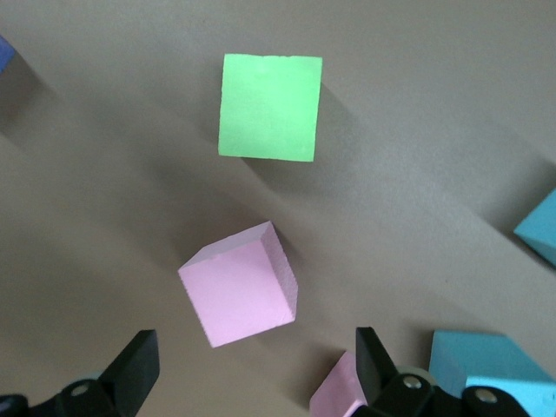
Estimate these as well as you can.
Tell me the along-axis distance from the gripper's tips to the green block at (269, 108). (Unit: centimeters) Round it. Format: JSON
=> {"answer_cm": 5}
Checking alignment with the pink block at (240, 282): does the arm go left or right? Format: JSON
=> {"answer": "left"}
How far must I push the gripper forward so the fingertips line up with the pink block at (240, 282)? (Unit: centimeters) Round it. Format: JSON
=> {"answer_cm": 5}
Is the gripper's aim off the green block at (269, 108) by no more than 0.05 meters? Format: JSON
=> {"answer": false}
